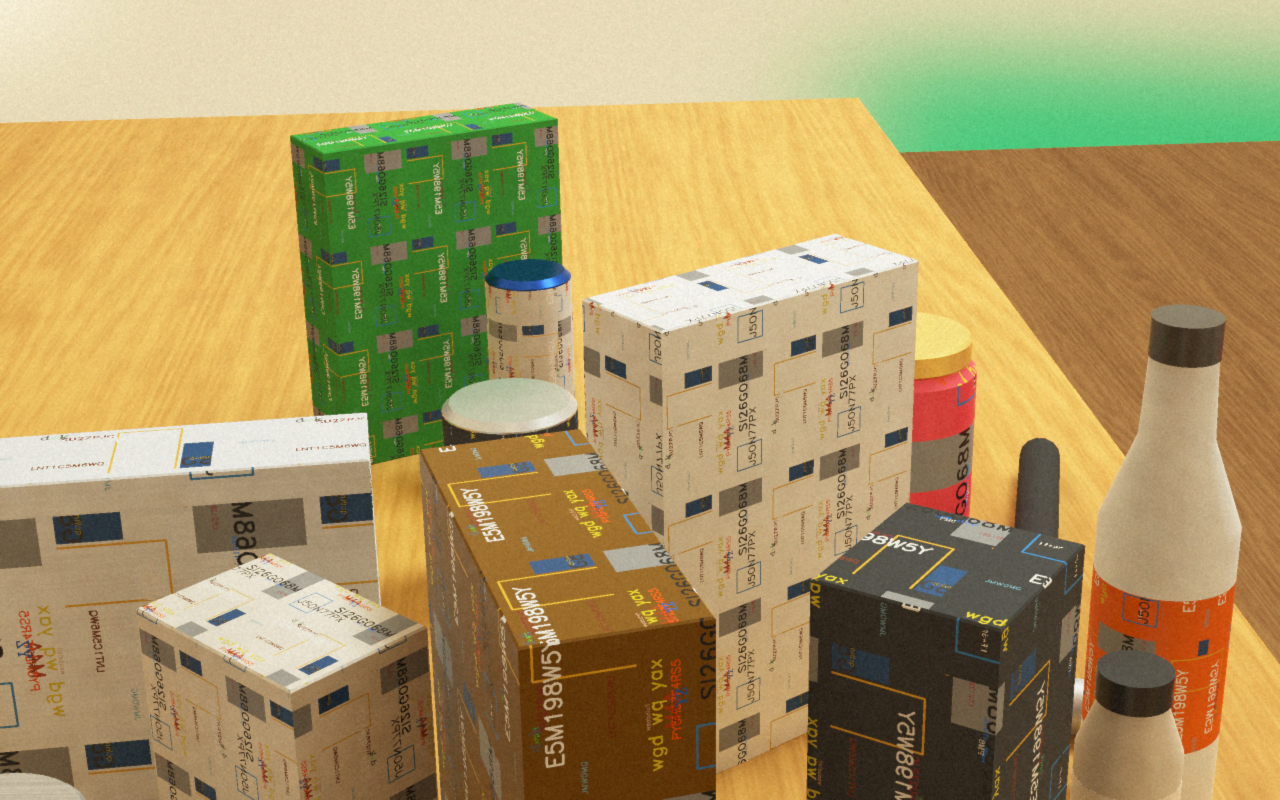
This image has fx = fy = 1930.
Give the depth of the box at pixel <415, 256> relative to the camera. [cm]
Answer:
121.2
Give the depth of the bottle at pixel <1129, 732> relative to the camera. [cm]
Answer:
74.7
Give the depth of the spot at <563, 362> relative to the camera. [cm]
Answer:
118.8
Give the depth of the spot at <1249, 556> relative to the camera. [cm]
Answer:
302.3
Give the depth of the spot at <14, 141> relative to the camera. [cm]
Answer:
207.3
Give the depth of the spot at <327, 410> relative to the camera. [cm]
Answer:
124.5
